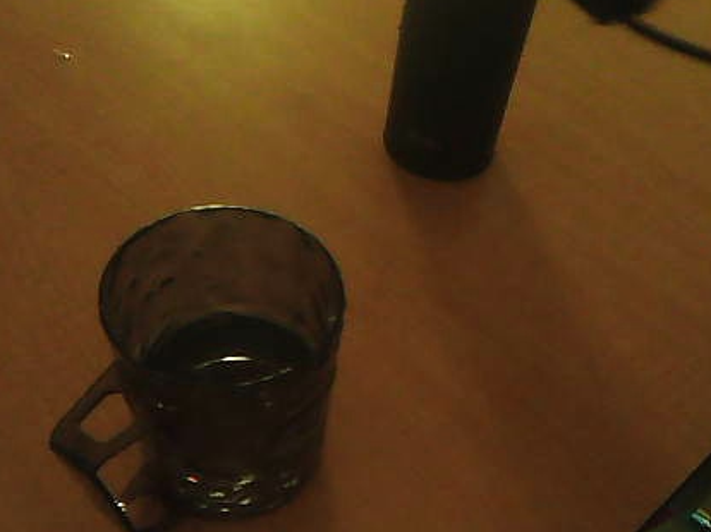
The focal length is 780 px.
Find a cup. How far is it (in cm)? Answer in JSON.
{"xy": [222, 301], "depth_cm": 30.5}
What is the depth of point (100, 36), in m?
0.483
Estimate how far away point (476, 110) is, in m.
0.400
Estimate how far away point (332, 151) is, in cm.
44.2
